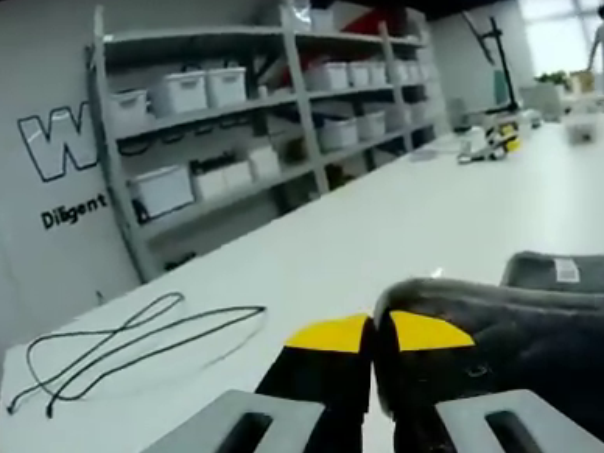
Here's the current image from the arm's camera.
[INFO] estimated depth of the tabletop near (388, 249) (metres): 0.60
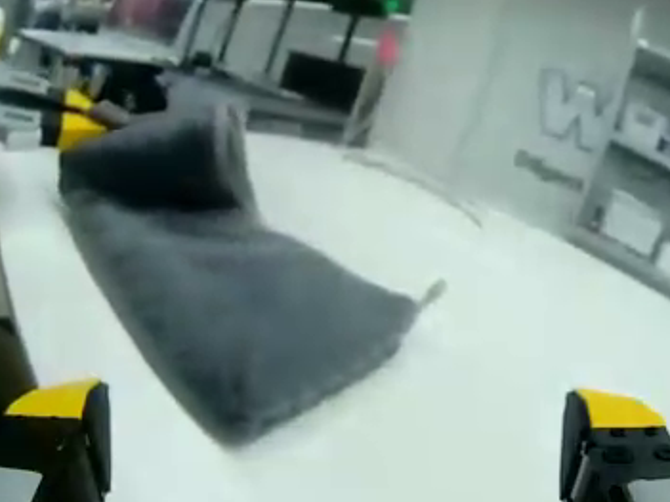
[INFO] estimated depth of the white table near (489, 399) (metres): 0.28
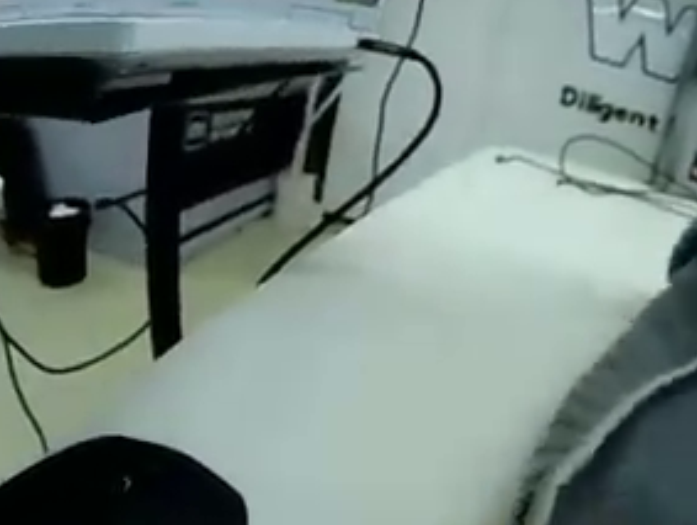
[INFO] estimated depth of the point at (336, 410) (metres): 0.19
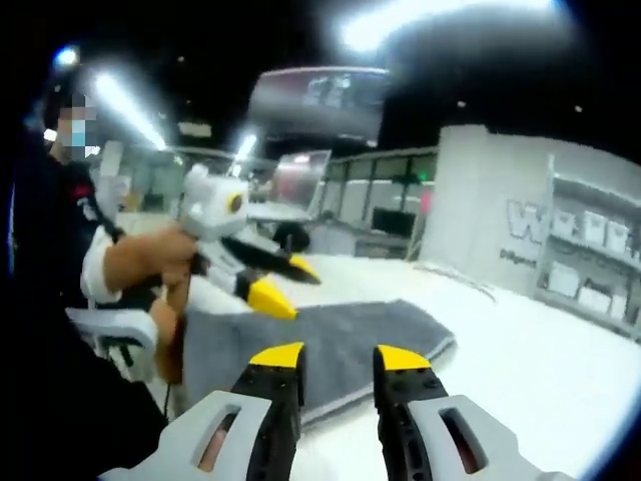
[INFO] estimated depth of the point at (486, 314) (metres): 0.46
